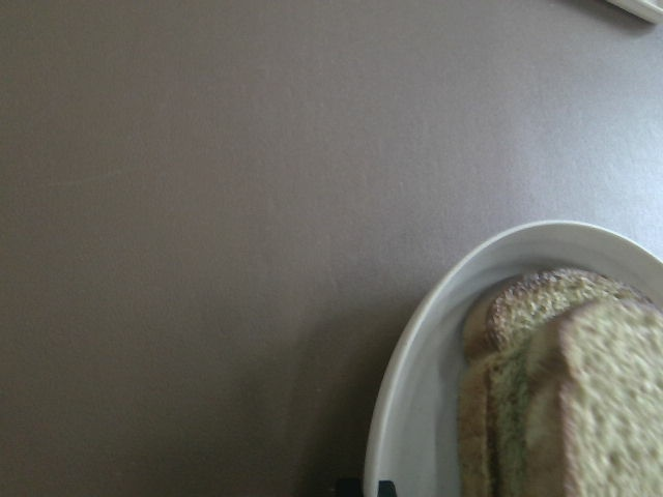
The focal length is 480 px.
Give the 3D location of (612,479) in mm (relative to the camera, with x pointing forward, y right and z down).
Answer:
(141, 83, 68)

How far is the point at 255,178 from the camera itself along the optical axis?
0.596ft

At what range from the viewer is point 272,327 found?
16.9 cm

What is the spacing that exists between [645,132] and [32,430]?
34.2 cm

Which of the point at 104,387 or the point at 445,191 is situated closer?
the point at 104,387

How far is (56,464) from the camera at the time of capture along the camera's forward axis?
0.443 ft

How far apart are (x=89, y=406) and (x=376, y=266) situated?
0.360ft

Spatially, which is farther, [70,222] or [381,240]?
[381,240]

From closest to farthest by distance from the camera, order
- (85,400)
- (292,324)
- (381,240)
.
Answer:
(85,400), (292,324), (381,240)

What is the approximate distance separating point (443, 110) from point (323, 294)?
11.3 centimetres

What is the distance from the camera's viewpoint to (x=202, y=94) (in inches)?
7.18

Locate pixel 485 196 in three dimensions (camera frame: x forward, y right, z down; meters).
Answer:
(0.226, 0.072, -0.026)

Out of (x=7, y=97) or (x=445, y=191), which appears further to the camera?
(x=445, y=191)

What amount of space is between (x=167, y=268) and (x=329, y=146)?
0.082 m

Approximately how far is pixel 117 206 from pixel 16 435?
0.240ft

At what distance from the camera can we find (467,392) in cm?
17.4

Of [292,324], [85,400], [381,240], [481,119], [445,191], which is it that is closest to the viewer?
[85,400]

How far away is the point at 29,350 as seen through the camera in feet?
0.458

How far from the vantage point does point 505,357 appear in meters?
0.169

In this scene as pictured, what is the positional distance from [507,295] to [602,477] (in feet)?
0.216

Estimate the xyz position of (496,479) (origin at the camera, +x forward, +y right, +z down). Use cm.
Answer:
(15.3, 5.3, 7.3)

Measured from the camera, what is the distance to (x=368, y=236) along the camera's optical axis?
19.4 centimetres

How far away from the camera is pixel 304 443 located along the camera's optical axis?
162mm
